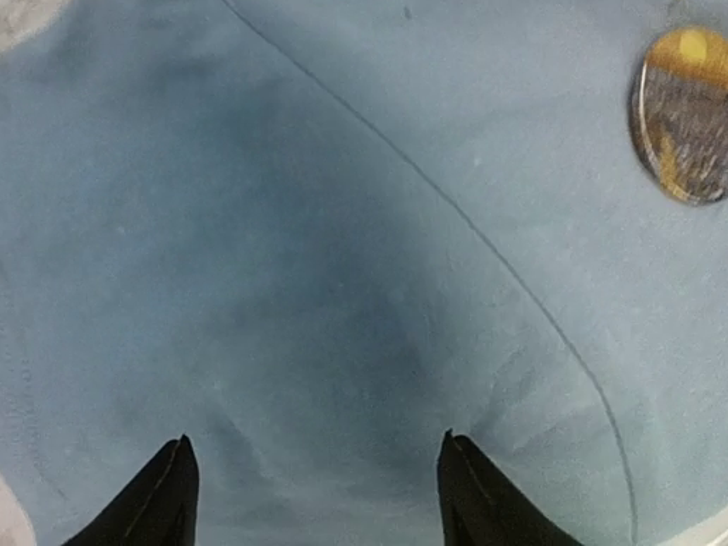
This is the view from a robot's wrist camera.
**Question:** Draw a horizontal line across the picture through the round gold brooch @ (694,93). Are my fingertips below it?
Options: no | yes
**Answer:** yes

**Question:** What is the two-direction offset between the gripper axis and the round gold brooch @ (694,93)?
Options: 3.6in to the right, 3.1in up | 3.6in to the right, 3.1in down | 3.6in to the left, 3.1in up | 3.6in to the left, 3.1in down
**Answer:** 3.6in to the right, 3.1in up

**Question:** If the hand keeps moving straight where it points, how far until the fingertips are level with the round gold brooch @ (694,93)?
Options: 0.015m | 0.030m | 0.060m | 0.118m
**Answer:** 0.030m

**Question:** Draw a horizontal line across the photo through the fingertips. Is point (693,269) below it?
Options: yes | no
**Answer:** no

